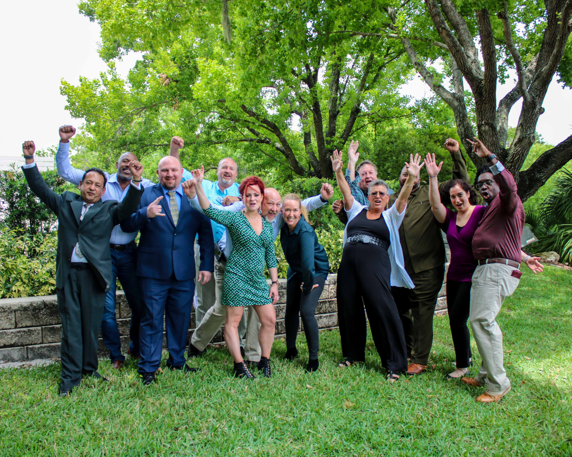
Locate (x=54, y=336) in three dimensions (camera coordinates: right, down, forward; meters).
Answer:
(-2.55, 1.20, 4.46)

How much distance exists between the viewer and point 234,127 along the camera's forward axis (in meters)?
17.7

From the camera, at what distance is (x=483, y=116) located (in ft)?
29.6

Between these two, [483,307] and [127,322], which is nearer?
[483,307]

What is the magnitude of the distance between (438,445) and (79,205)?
362cm

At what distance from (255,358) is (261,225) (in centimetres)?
149

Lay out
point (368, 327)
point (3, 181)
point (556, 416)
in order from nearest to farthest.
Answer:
point (556, 416) → point (368, 327) → point (3, 181)

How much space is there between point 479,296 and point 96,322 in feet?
11.8

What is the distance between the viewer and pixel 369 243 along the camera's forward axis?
433cm

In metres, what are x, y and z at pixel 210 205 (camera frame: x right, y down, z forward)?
(-0.73, -0.22, 3.92)

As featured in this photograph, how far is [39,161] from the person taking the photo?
12.8 metres

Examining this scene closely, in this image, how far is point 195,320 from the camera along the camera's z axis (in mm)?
5109

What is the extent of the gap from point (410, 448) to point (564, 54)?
12.0 meters

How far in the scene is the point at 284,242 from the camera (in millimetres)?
4562

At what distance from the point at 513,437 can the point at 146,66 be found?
24045 mm

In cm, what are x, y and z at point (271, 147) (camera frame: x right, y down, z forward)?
(-70, -380, 1906)

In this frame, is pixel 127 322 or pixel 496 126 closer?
pixel 127 322

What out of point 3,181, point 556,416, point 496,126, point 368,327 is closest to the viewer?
point 556,416

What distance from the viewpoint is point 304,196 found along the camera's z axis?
397 inches

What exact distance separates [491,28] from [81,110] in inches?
656

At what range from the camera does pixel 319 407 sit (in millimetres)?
3492

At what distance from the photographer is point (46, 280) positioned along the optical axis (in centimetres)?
487
